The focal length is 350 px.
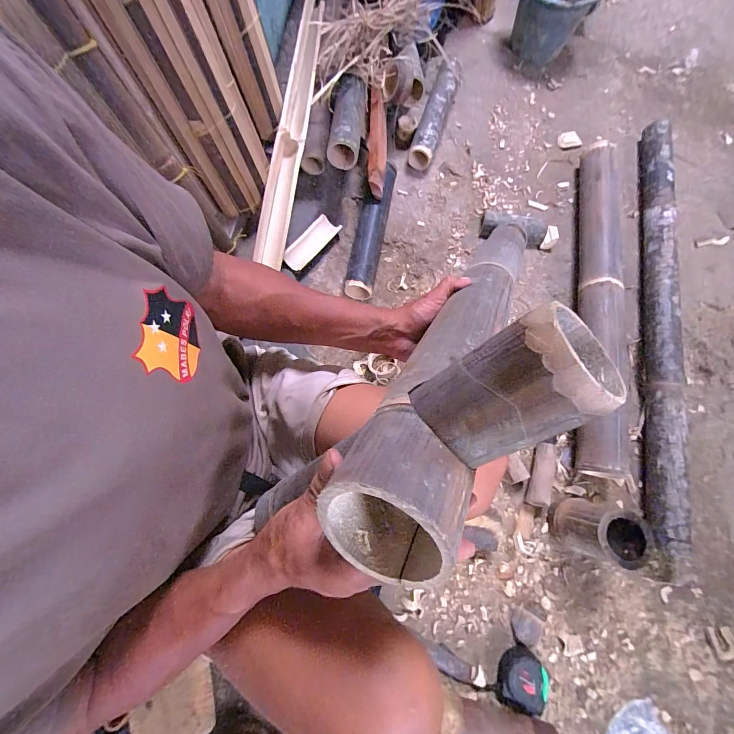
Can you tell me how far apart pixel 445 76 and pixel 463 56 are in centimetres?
22.2

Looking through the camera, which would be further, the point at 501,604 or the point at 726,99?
the point at 726,99

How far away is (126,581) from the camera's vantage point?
0.231m

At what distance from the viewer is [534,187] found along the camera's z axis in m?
0.961

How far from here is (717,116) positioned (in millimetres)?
1102

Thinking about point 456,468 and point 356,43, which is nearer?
point 456,468

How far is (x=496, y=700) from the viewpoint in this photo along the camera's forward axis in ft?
2.034

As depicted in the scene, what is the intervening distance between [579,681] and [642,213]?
3.535 ft

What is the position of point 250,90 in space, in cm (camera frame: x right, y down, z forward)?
(-25.8, -61.1, 76.5)

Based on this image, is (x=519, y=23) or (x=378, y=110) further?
(x=519, y=23)

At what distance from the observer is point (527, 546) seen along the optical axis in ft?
2.275

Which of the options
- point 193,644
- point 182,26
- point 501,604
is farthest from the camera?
point 501,604

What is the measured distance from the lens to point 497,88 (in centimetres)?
114.9

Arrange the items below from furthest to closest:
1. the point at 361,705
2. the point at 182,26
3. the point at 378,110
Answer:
the point at 378,110, the point at 182,26, the point at 361,705

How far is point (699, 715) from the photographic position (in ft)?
2.121

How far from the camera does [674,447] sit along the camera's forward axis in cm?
71.3

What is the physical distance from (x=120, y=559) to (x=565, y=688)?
0.820 meters

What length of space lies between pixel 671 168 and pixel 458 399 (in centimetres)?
115.6

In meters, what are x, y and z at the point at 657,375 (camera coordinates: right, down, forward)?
(0.639, 0.020, 0.776)

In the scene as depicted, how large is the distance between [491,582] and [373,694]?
527mm

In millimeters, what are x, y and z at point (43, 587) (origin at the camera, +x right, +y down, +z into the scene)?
(-166, 113, 172)

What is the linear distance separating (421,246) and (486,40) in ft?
2.843

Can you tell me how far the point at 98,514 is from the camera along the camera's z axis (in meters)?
0.192
